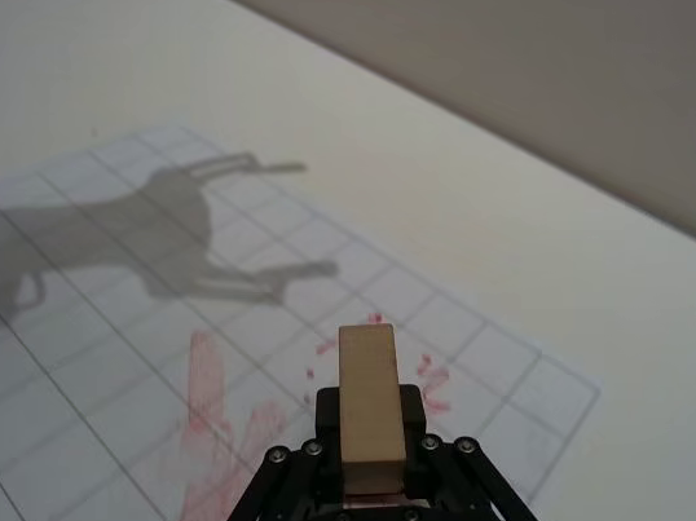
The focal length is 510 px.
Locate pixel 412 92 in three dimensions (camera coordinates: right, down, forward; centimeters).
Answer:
(4.8, -12.6, 38.3)

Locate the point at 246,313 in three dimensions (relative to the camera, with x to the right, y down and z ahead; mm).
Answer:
(-44, 23, 221)

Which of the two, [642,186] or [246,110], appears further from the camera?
[246,110]

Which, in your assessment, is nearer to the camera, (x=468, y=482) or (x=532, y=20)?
(x=468, y=482)

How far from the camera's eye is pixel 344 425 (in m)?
0.15

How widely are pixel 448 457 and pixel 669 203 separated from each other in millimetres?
230

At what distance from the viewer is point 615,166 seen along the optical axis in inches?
11.81

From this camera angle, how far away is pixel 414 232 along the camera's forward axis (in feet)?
0.88

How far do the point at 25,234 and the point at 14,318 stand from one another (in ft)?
0.18

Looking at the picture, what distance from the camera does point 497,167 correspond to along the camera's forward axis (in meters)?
0.31

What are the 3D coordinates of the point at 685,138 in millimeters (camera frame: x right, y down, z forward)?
(178, -64, 267)

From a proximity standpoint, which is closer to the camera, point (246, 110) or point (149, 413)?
point (149, 413)

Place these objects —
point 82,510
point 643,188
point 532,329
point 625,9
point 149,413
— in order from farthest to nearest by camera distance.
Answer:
1. point 643,188
2. point 625,9
3. point 532,329
4. point 149,413
5. point 82,510

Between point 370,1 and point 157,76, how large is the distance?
0.16 m

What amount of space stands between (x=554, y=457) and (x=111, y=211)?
0.24m

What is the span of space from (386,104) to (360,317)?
0.631 feet

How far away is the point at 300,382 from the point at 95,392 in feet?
0.26

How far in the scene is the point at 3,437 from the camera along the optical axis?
0.586 ft

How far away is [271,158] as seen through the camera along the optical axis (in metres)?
0.30

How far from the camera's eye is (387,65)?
0.39 meters

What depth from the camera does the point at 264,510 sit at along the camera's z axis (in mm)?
126

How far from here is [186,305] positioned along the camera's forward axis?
0.22 m

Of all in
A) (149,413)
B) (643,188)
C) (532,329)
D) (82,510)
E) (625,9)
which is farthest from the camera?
(643,188)
